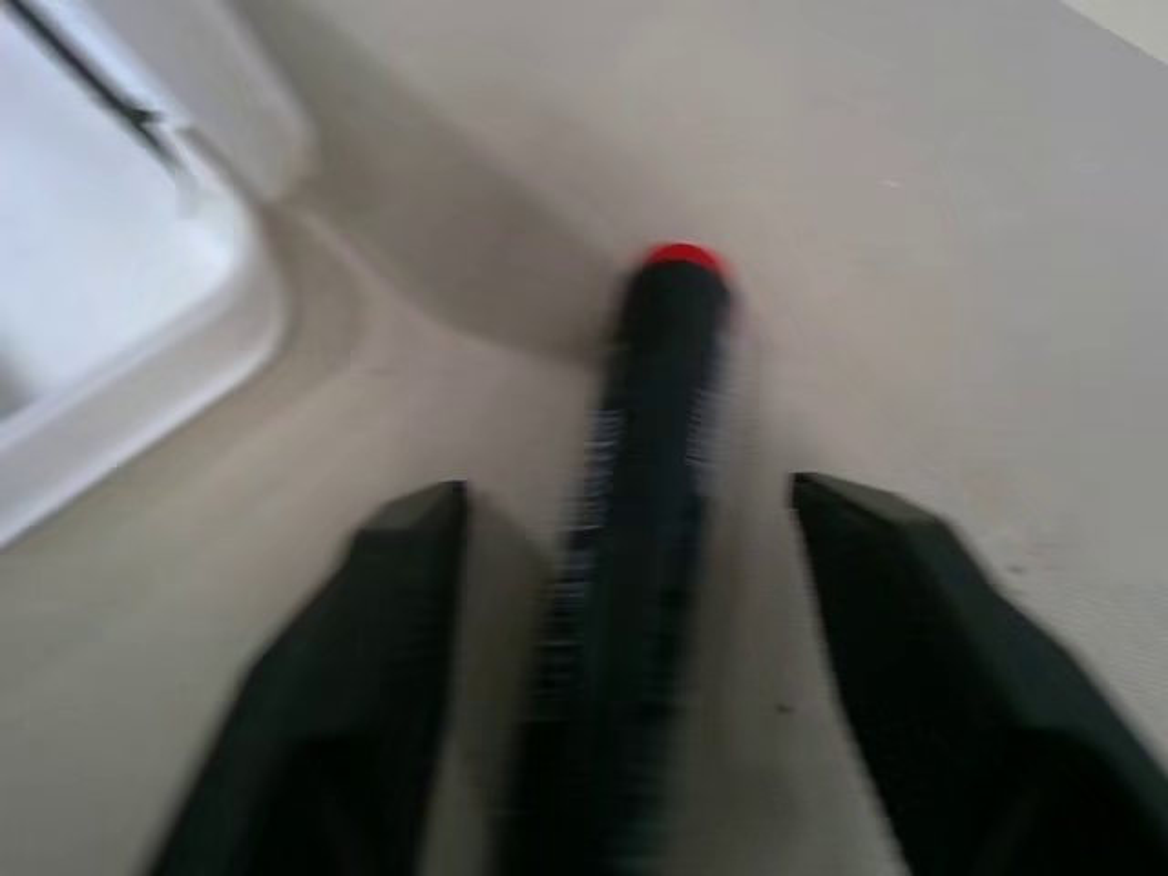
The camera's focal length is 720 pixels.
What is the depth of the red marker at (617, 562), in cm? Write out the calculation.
True size ≈ 1.7 cm
Edges: (568, 553), (699, 578)
Size in pixels = √((699 - 568)² + (578 - 553)²) = 133 px
Distance = focal length × true size / size in pixels = 720 × 1.7 / 133 = 9.2 cm
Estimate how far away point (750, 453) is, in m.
0.11
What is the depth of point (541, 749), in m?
0.08
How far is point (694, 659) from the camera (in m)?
0.09
